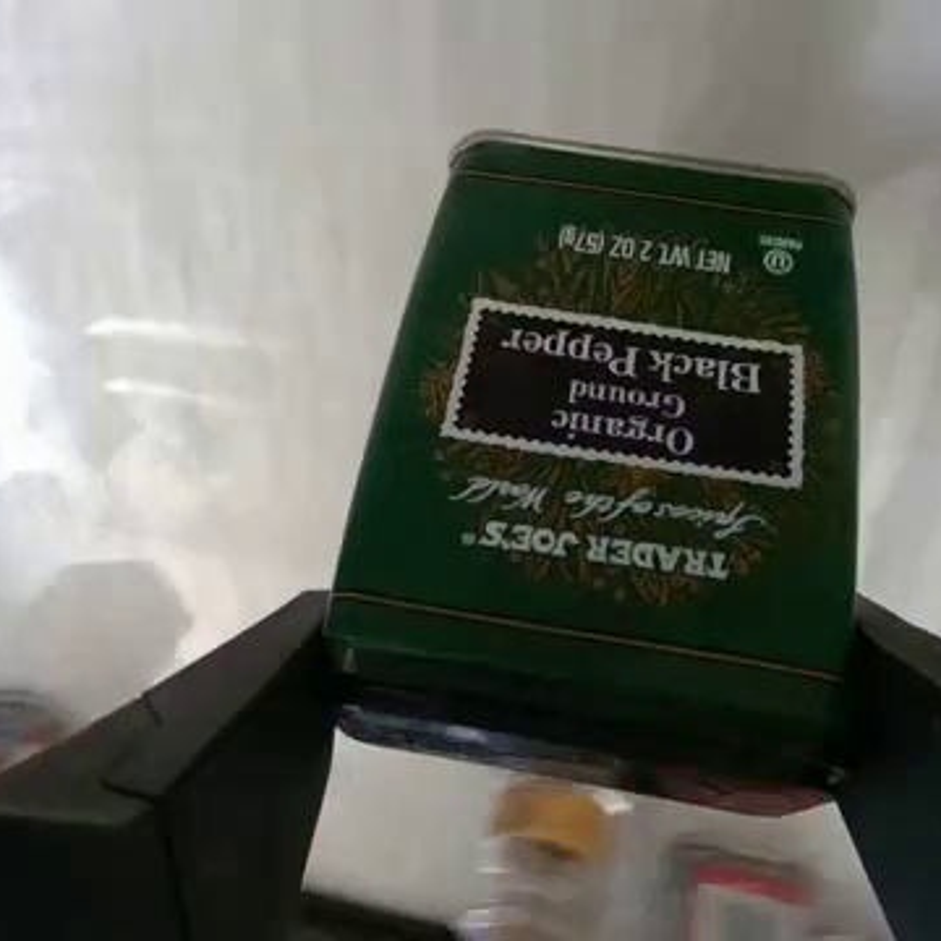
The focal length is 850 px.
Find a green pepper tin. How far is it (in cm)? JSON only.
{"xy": [597, 584], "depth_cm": 8.5}
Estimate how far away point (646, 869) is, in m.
0.290
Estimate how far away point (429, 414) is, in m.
0.092
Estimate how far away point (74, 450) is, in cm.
23.7
